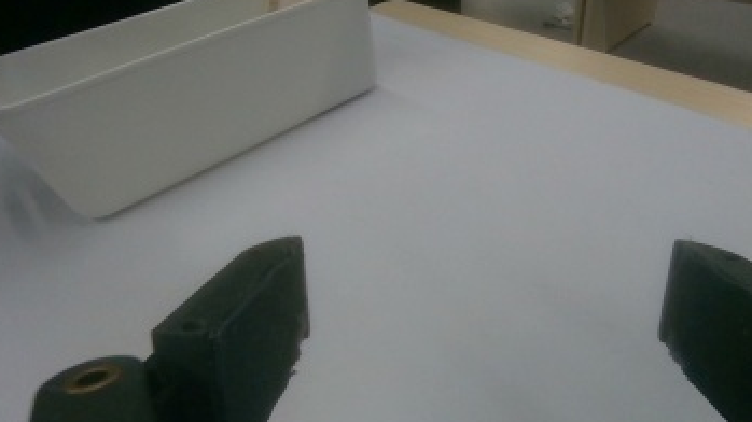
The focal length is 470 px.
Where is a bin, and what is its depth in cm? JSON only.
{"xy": [199, 91], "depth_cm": 32.7}
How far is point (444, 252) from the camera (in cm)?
28.3
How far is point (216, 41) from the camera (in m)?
0.321
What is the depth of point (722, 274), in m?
0.082
